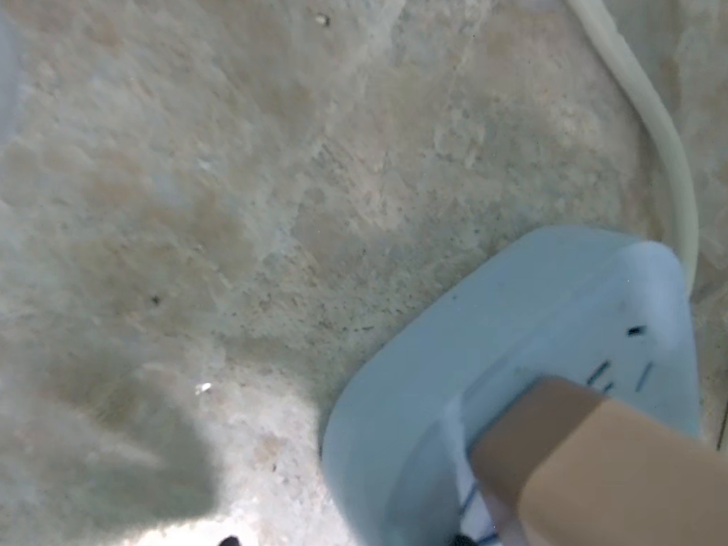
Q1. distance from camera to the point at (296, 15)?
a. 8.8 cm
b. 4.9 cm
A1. a. 8.8 cm

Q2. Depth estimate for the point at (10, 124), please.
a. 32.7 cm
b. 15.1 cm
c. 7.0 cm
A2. c. 7.0 cm

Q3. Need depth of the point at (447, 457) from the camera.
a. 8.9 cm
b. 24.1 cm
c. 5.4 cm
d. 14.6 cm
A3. a. 8.9 cm

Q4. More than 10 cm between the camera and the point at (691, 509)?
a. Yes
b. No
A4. b. No

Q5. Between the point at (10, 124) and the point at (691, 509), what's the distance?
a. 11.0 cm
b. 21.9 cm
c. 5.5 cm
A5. a. 11.0 cm

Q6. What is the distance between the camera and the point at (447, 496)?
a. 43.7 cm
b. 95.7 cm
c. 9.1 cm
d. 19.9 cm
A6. c. 9.1 cm

